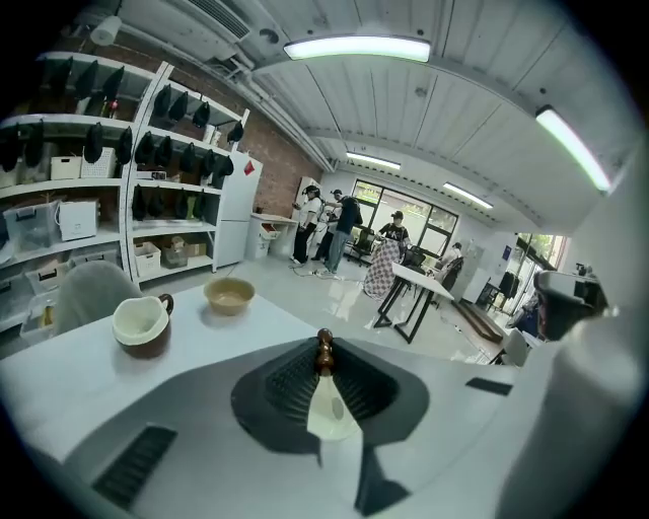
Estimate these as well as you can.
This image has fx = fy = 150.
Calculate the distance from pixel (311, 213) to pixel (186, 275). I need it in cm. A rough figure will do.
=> 237
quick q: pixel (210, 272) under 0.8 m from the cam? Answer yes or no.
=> No
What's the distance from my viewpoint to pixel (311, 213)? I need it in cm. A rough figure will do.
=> 295
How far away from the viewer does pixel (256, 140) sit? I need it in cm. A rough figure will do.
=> 238
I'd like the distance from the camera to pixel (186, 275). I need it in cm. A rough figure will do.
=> 168
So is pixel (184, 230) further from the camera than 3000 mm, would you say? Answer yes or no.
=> No
